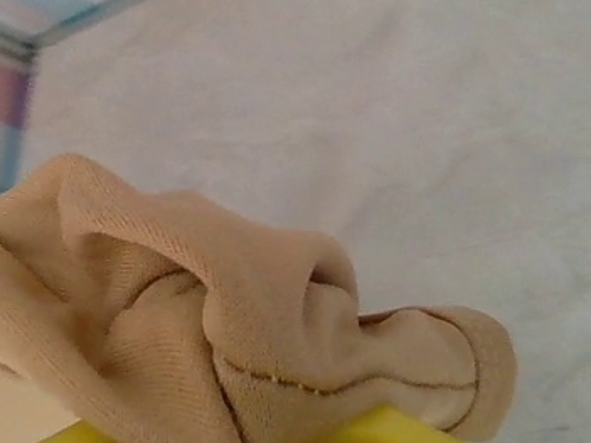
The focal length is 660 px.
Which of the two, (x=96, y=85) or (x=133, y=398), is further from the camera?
(x=96, y=85)

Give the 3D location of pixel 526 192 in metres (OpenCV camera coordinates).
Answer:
(0.144, -0.019, 0.430)

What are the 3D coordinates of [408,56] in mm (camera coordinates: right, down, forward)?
(85, -125, 500)

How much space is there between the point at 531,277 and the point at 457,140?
10.5 centimetres

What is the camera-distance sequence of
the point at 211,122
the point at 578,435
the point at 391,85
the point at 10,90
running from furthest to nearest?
the point at 10,90
the point at 211,122
the point at 391,85
the point at 578,435

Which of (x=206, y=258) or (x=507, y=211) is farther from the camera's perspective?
(x=507, y=211)

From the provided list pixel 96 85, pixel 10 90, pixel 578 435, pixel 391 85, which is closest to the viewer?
pixel 578 435

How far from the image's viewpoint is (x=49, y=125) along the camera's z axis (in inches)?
31.13

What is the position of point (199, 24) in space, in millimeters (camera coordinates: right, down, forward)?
(-98, -202, 657)

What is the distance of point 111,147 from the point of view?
0.70 meters

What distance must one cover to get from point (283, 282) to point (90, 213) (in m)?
0.03

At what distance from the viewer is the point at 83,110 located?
753 millimetres

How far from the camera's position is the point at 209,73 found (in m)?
0.63

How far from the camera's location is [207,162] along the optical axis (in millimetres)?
608

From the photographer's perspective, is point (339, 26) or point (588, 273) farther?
point (339, 26)

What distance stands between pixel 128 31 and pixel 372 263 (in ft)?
1.40

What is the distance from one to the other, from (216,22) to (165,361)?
60.9cm

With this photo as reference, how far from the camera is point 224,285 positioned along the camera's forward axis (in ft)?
0.24

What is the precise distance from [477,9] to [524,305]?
210mm

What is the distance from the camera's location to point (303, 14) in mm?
573

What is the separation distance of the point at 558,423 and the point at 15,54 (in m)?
0.81

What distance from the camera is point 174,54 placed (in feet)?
2.20

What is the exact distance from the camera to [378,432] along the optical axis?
0.07 meters
